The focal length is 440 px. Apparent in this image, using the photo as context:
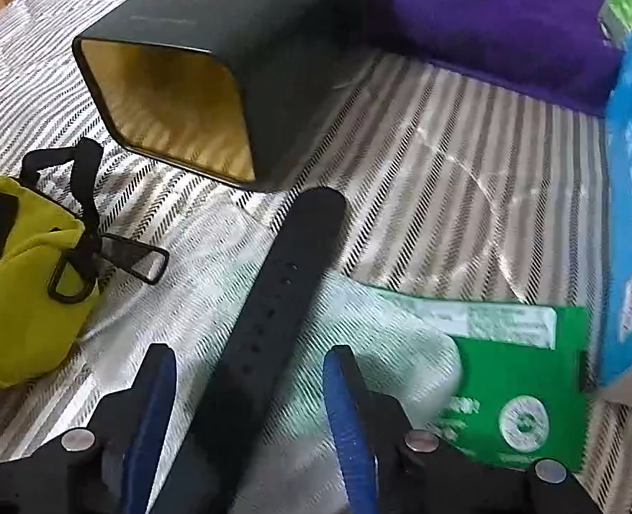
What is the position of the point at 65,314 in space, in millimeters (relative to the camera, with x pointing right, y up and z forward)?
(-84, -21, 132)

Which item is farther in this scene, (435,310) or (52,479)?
(435,310)

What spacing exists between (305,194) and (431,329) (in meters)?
0.068

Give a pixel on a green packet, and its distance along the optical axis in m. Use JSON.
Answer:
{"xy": [507, 380], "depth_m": 0.124}

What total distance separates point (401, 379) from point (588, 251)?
9.5 centimetres

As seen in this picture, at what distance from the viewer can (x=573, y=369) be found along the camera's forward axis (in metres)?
0.124

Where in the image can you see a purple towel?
(493,4)

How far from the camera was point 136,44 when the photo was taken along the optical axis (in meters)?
0.126

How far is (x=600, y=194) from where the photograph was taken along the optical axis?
168 mm

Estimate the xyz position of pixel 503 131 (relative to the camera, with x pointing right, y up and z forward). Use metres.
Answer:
(0.089, 0.057, 0.188)

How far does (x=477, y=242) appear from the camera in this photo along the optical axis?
0.510 feet

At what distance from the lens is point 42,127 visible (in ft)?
0.648

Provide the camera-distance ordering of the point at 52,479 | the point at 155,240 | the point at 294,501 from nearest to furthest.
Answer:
the point at 52,479 → the point at 294,501 → the point at 155,240

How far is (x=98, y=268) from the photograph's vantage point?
0.499 ft

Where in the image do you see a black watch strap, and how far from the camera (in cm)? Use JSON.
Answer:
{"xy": [260, 353], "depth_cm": 13.1}

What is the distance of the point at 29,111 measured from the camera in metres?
0.208

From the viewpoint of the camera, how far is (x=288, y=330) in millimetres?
135

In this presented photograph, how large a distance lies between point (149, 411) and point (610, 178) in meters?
0.203

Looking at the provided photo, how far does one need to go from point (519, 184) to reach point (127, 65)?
0.160 meters

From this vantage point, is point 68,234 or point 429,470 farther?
point 68,234
